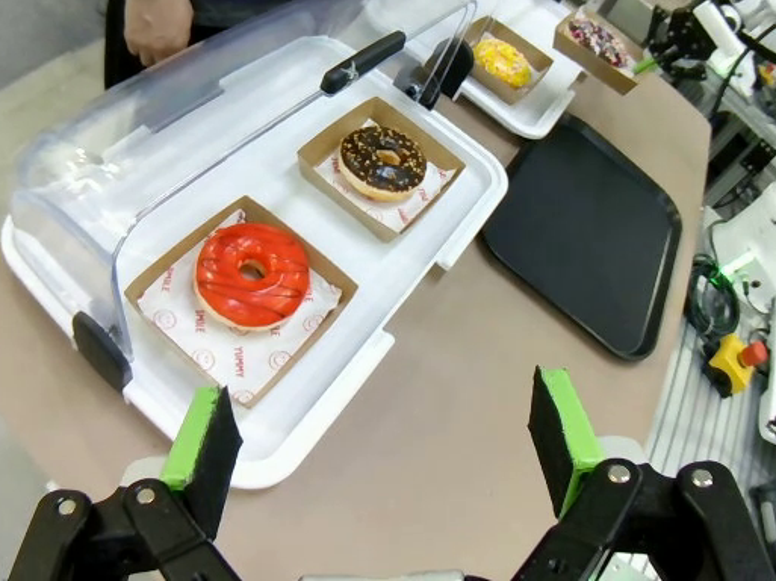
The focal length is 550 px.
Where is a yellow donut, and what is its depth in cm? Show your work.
Pixel: (495, 55)
Edges: (476, 44), (530, 78)
Size in pixels = √((530 − 476)² + (78 − 44)²) = 64 px
True size ≈ 9.2 cm
Distance = focal length × true size / size in pixels = 550 × 9.2 / 64 = 79.1 cm
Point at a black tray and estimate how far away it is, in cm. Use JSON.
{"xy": [583, 226], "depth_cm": 64.9}
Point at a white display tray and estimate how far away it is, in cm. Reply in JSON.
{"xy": [294, 415], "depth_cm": 40.6}
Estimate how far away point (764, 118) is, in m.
1.475
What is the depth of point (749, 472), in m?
0.684
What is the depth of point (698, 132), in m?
0.932
